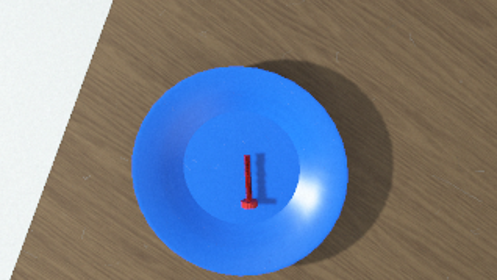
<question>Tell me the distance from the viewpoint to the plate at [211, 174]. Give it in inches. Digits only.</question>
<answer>18.2</answer>
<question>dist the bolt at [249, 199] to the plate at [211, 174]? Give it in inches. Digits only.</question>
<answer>1.3</answer>
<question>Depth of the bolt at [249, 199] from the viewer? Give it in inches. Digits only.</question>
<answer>17.9</answer>
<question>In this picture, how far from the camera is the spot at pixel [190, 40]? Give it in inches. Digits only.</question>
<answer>17.5</answer>
